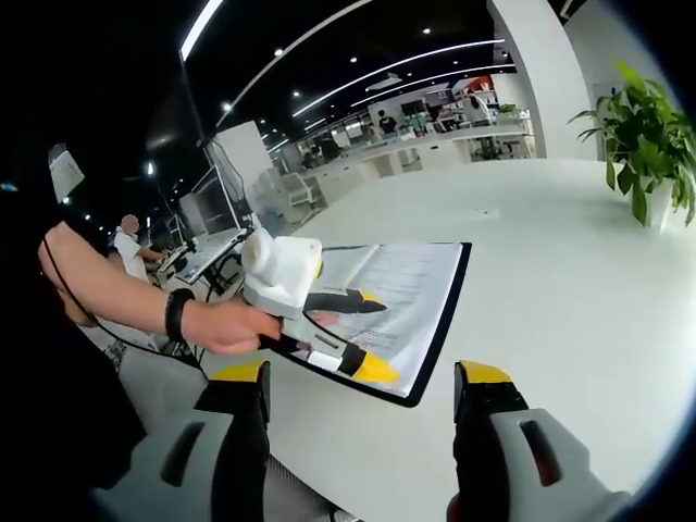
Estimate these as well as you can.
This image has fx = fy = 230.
The depth at the folder near x=436, y=315 is 28.5 cm.
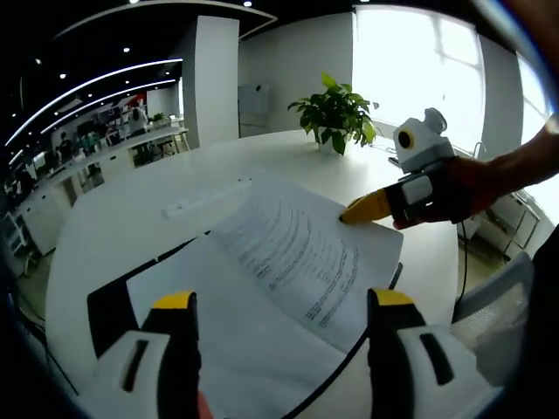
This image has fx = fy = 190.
The depth at the spot at pixel x=263, y=84 is 265.0 cm.
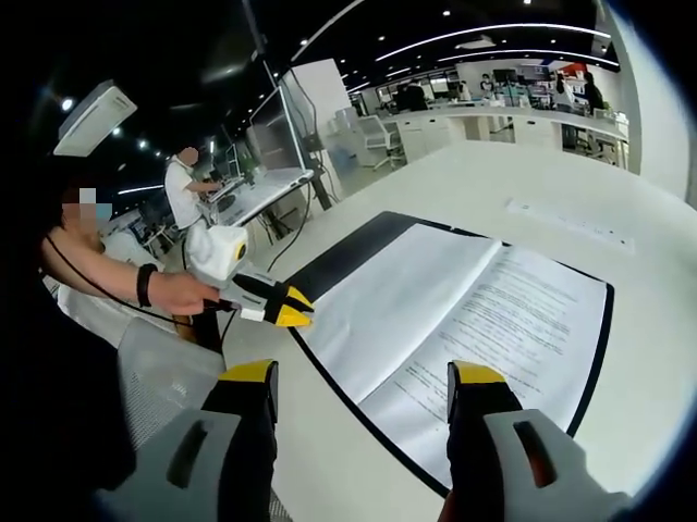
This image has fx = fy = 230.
The depth at the printed page near x=513, y=315 is 20.6 cm.
